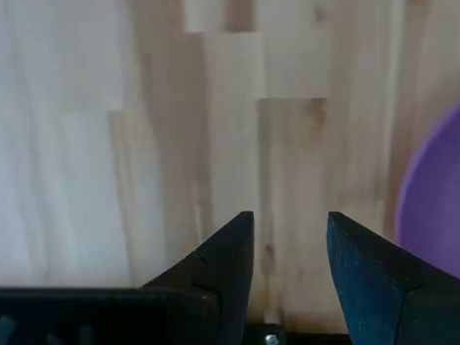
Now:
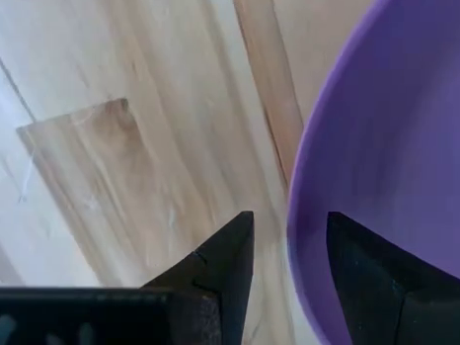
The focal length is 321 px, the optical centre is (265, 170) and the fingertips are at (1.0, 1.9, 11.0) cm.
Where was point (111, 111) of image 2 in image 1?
[314, 103]
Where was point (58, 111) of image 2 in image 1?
[285, 95]
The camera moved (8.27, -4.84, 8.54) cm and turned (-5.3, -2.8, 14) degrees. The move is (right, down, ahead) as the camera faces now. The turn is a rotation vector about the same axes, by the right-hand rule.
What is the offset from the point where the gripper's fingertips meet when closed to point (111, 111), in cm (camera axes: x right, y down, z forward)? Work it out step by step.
Match in image 1: (314, 103)
Lens distortion: small
With the camera's turn undone = (314, 103) rotated by (5.3, 2.8, -14) degrees = (309, 59)
Parallax in x = 309 − 111 = 198 px
Pixels from centre = 309 − 265 = 44 px
Depth = (focal length × move right − pixels from centre × move ahead) / parallax = (321 × 8.27 − 44 × 8.54) / 198 = (2654.67 − 375.76) / 198 = 2278.91 / 198 = 11.5 cm
Right of the camera = (x − centre x) × depth / focal length = (111 − 265) × 11.5 / 321 = -5.5 cm
Down from the camera = (y − centre y) × depth / focal length = (111 − 170) × 11.5 / 321 = -2.1 cm
Offset = (right, down, depth) − fingertips = (-5.5, -2.1, 11.5) − (1.0, 1.9, 11.0) = (-6.5, -4.0, 0.5) cm
Would the fingertips close on that exact spot? no
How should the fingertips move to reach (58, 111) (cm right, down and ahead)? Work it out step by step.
Match in image 1: (285, 95)
Lens distortion: small
With the camera's turn undone = (285, 95) rotated by (5.3, 2.8, -14) degrees = (278, 58)
Parallax in x = 278 − 58 = 220 px
Pixels from centre = 278 − 265 = 13 px
Depth = (focal length × move right − pixels from centre × move ahead) / parallax = (321 × 8.27 − 13 × 8.54) / 220 = (2654.67 − 111.02) / 220 = 2543.65 / 220 = 11.6 cm
Right of the camera = (x − centre x) × depth / focal length = (58 − 265) × 11.6 / 321 = -7.5 cm
Down from the camera = (y − centre y) × depth / focal length = (111 − 170) × 11.6 / 321 = -2.1 cm
Offset = (right, down, depth) − fingertips = (-7.5, -2.1, 11.6) − (1.0, 1.9, 11.0) = (-8.5, -4.0, 0.6) cm
Would the fingertips close on that exact spot? no
